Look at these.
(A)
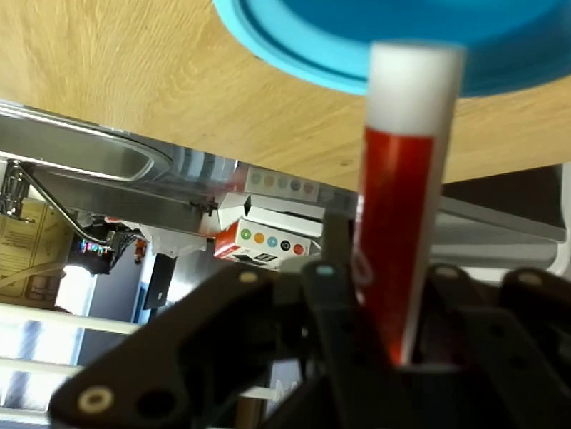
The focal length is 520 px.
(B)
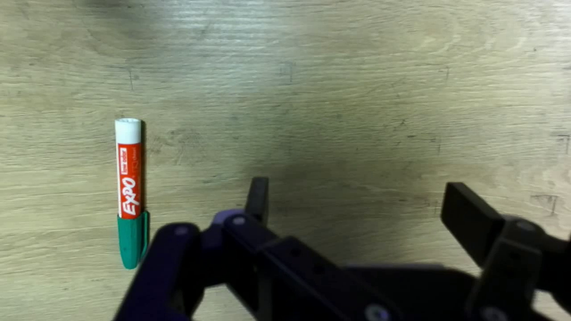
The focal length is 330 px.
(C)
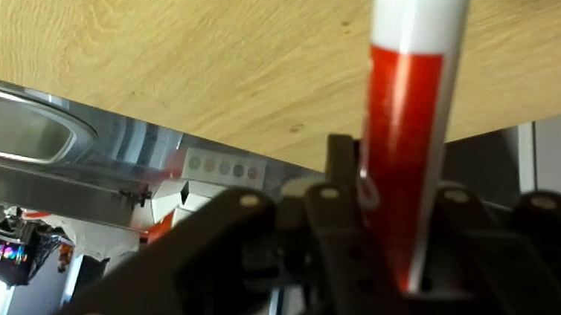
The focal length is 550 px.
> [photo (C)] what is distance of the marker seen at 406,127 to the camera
11.9 centimetres
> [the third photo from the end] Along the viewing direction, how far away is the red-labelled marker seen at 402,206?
12.1 centimetres
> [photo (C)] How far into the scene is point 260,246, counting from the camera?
11.7 centimetres
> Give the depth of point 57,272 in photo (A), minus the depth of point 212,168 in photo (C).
20.4 centimetres
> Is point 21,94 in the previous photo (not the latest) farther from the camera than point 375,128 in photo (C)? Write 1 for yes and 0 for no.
1
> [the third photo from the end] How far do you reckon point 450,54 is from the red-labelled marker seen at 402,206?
3.4 centimetres
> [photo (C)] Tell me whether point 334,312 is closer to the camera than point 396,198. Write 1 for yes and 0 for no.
1
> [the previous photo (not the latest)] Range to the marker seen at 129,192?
26.6 centimetres
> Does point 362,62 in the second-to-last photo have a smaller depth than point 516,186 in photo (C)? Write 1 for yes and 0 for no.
1
